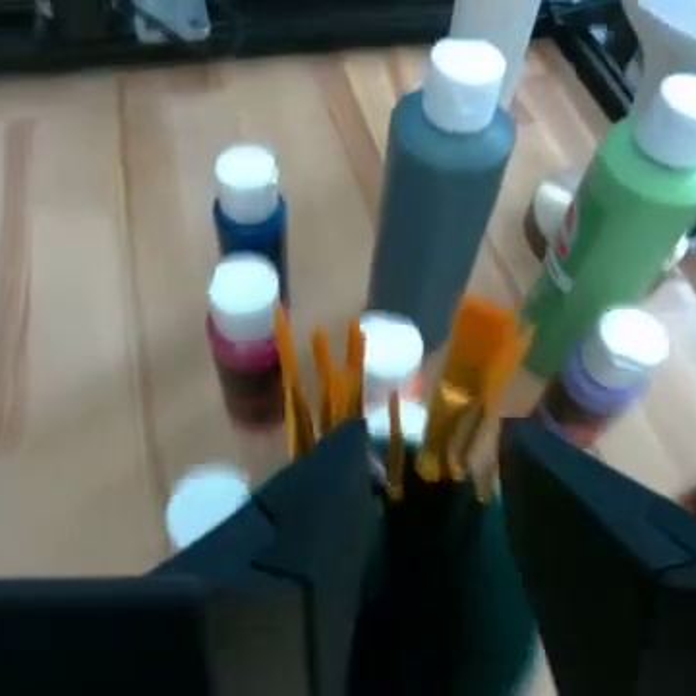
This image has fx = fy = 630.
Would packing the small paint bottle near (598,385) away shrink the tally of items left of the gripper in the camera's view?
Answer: No
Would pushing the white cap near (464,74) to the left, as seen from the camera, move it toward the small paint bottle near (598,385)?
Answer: No
